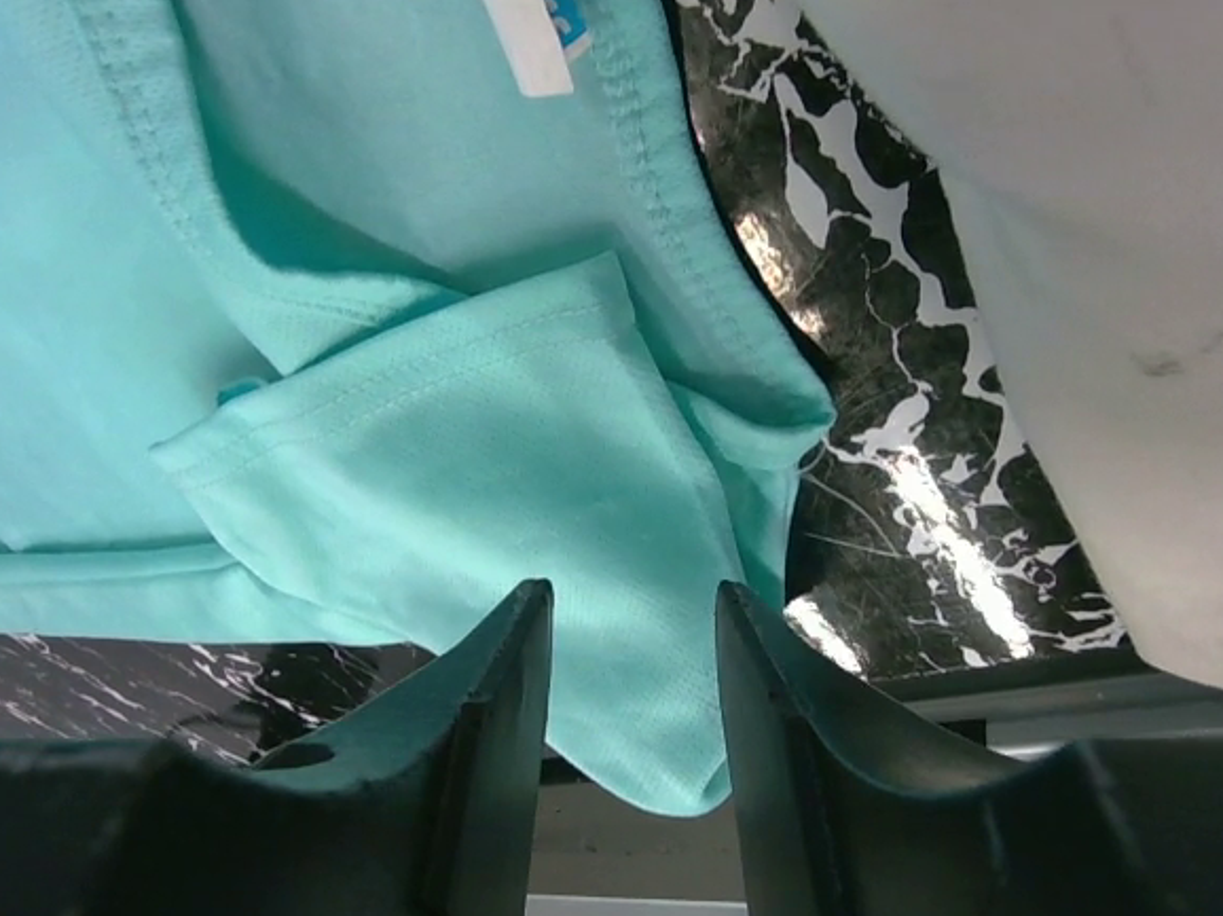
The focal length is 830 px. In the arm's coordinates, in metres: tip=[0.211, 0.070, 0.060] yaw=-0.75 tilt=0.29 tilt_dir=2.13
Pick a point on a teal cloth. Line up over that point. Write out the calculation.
Teal cloth: pixel (485, 464)
Going straight down, the gripper lands at: (678, 473)
Gap right in the picture ≈ -0.043 m
Gap up in the picture ≈ -0.003 m
Picture right, in the arm's axes = (cos(yaw), sin(yaw)) = (cos(-0.75), sin(-0.75)) = (0.732, -0.682)
Picture up, in the arm's axes = (-sin(yaw), cos(yaw)) = (0.682, 0.732)
Move = gap right · picture right + gap up · picture up = -0.043 · (0.732, -0.682) + (-0.003) · (0.682, 0.732) = (-0.034, 0.027) m
Goal = tip + move = (0.211, 0.070) + (-0.034, 0.027) = (0.177, 0.097) m
Length of the move = √((-0.034)² + 0.027²) = 0.043 m
Lined up before moving (within 0.02 m)? 0.043 ≥ 0.02, so no
